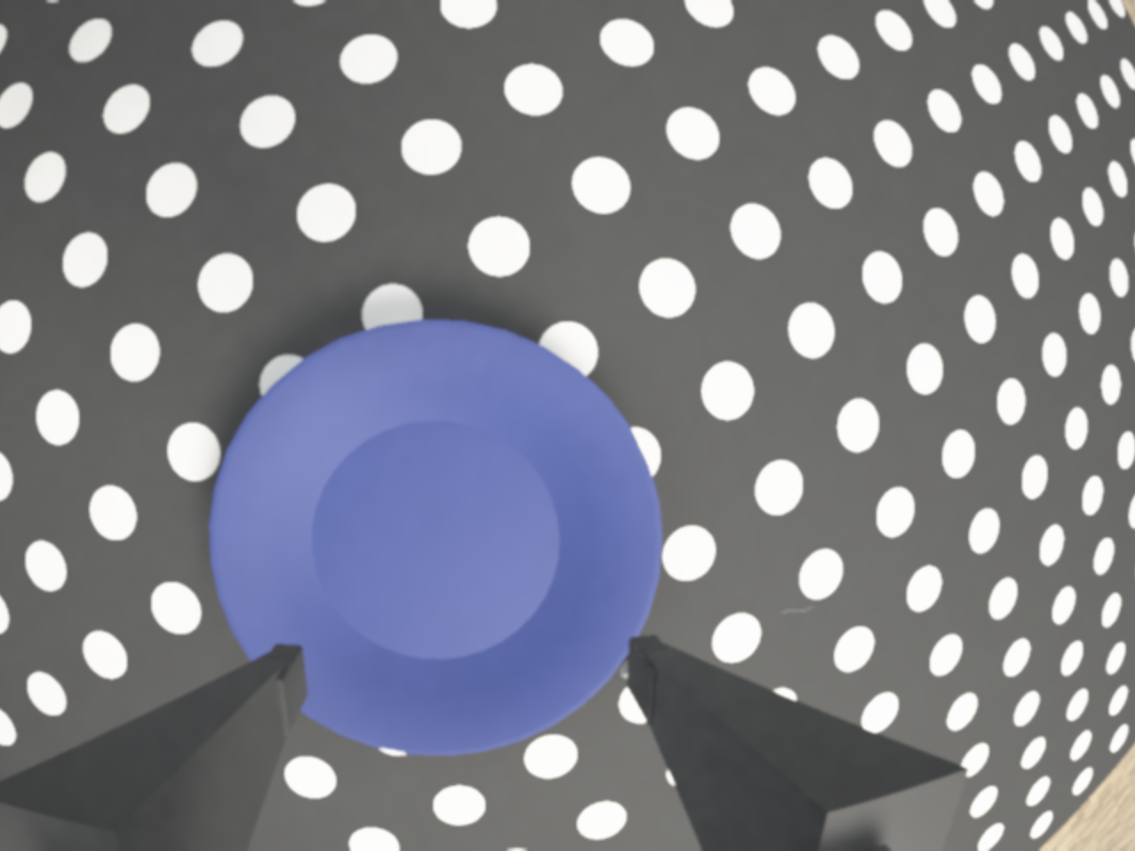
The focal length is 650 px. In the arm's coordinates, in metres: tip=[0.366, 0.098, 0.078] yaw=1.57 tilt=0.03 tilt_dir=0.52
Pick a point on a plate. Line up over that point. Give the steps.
Plate: pixel (437, 536)
Where the gripper would land: (459, 546)
Error right in the image ≈ -0.010 m
Error up in the image ≈ 0.005 m
Image right, in the arm's axes = (cos(yaw), sin(yaw)) = (cos(1.57), sin(1.57)) = (0.001, 1.000)
Image up, in the arm's axes = (-sin(yaw), cos(yaw)) = (-1.000, 0.001)
Move = error right · image right + error up · image up = -0.010 · (0.001, 1.000) + 0.005 · (-1.000, 0.001) = (-0.005, -0.010) m
Goal = tip + move = (0.366, 0.098) + (-0.005, -0.010) = (0.361, 0.088) m
Length of the move = √((-0.005)² + (-0.010)²) = 0.011 m
Lined up to begin with (within 0.02 m)? 0.011 < 0.02, so yes
